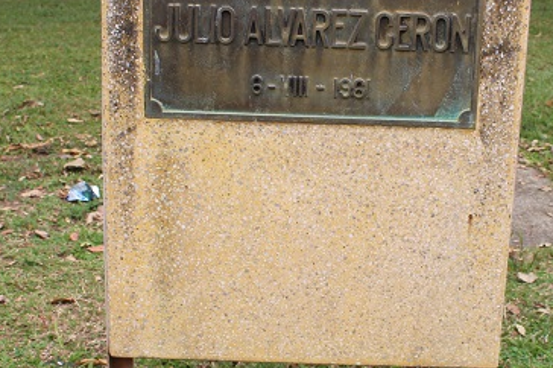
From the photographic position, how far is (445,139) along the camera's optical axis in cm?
292

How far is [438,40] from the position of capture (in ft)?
9.35

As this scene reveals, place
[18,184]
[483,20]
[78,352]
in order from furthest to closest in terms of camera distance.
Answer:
[18,184], [78,352], [483,20]

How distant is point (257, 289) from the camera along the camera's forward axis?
10.1 ft

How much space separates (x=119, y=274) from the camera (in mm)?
3058

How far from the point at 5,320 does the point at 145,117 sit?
150 centimetres

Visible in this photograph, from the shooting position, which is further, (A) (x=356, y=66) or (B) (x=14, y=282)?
(B) (x=14, y=282)

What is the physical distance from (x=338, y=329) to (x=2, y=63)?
6.43 metres

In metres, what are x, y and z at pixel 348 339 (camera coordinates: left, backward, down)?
(-0.21, -3.09, 0.45)

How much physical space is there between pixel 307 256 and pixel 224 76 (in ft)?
1.82

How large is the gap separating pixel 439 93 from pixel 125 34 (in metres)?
0.84

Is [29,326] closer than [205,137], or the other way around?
[205,137]

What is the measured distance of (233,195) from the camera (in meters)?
3.00

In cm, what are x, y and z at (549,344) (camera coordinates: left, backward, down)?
(-98, -384, 58)

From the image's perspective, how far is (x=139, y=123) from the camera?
2.93 m

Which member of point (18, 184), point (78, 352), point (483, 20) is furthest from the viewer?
point (18, 184)

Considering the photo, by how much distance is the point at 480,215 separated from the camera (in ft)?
9.72

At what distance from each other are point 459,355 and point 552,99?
4.47 m

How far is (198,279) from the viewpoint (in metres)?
3.06

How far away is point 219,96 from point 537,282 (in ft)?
6.68

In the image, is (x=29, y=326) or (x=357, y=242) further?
(x=29, y=326)

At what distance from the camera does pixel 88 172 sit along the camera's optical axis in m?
5.98

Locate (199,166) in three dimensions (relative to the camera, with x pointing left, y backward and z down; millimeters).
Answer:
(207, -2973, -48)
